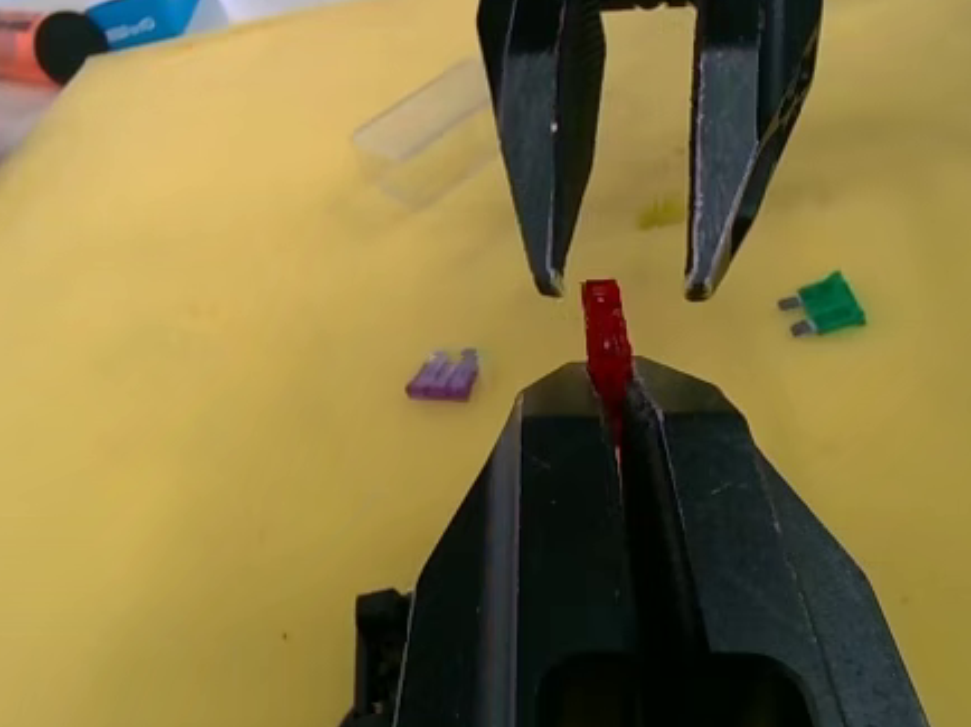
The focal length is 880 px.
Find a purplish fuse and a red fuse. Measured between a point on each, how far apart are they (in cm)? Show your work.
Purplish fuse: pixel (444, 379), depth: about 24.7 cm
Red fuse: pixel (605, 332), depth: about 9.5 cm
Offset in the image plane: about 3.5 cm
Depth offset = 24.7 - 9.5 = 15.2 cm
Straight-line distance = sqrt(offset in the image plane^2 + depth offset^2) = sqrt(3.5^2 + 15.2^2) = 15.6 cm
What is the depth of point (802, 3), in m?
0.121
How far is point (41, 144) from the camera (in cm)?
46.9
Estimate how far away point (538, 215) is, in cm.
11.9
